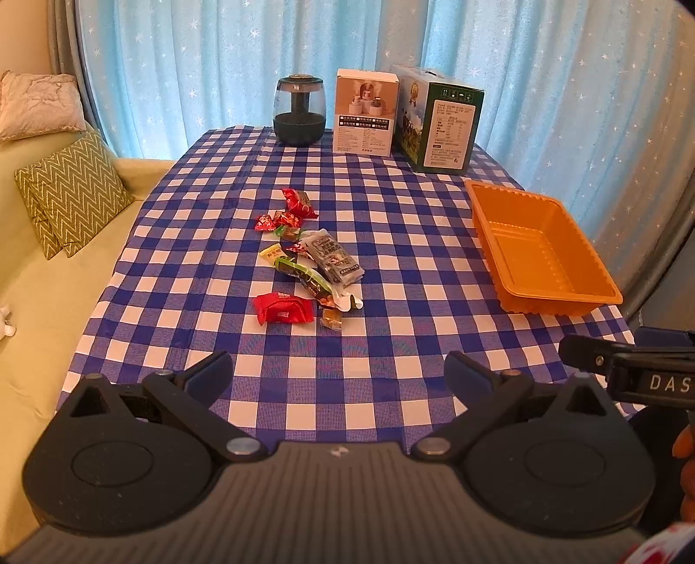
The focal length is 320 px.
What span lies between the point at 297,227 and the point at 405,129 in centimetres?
40.3

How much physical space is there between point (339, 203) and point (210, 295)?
0.896 feet

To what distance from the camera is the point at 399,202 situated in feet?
1.847

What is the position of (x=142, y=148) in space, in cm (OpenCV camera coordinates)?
(-86.1, -55.2, 116.3)

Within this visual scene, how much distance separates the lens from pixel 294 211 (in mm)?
494

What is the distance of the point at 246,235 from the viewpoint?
1.553ft

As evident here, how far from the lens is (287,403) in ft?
0.972

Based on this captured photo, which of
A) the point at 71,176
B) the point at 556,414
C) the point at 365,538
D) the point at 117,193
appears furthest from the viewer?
the point at 117,193

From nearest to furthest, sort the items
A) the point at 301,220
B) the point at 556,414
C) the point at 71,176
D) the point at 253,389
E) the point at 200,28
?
the point at 556,414 < the point at 253,389 < the point at 301,220 < the point at 200,28 < the point at 71,176

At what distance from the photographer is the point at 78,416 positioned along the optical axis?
2.38 inches

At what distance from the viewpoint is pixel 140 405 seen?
77 millimetres

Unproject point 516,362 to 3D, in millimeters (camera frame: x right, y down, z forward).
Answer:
(213, 105, 337)

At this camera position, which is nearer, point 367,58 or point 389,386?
point 389,386

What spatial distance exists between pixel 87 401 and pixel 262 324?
0.278 meters

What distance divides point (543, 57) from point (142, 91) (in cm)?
143.0

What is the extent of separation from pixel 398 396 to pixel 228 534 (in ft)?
0.965

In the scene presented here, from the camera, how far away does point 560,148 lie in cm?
80.3

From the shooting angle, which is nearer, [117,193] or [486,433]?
[486,433]

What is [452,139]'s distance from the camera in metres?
0.607

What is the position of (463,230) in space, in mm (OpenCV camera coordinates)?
(212, -75, 522)

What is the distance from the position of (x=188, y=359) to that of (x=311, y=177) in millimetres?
421

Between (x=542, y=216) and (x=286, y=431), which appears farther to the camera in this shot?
(x=542, y=216)

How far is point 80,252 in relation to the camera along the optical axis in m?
0.901
